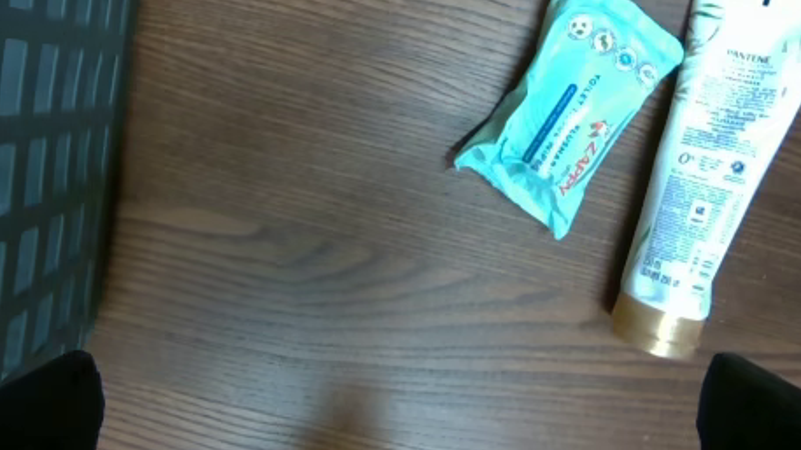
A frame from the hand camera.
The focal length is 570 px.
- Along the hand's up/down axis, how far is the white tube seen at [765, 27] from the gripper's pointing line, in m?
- 0.012 metres up
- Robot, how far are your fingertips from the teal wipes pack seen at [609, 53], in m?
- 0.260 metres
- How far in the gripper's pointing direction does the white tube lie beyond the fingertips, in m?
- 0.253 metres
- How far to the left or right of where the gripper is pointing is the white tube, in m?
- 0.210 metres to the right
